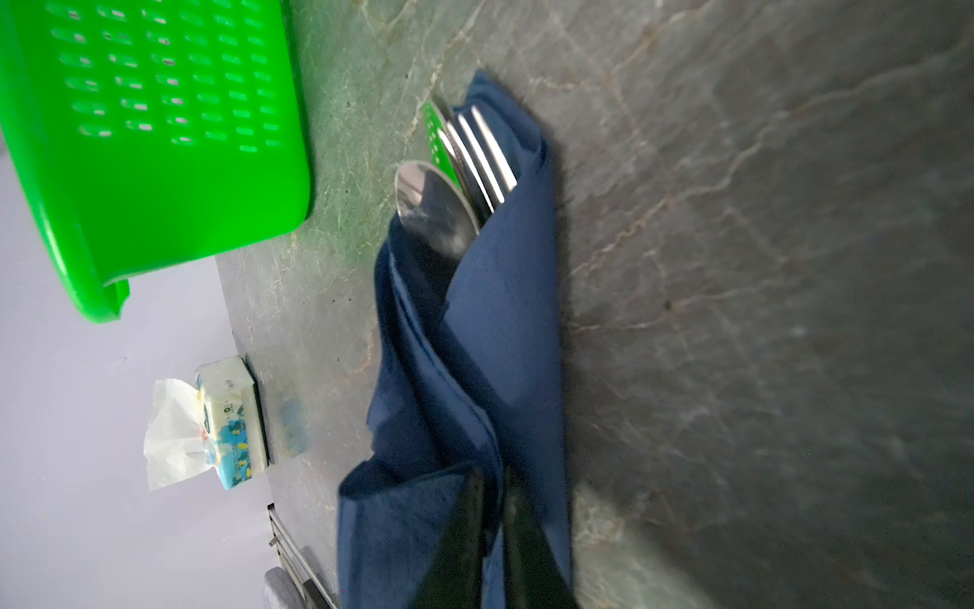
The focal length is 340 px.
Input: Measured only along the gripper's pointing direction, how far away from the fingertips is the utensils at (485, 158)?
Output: approximately 4.1 centimetres
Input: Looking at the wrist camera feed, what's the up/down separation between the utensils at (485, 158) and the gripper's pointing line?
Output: 7.6 centimetres up
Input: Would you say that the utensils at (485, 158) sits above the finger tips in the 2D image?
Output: yes
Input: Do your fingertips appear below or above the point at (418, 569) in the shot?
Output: above
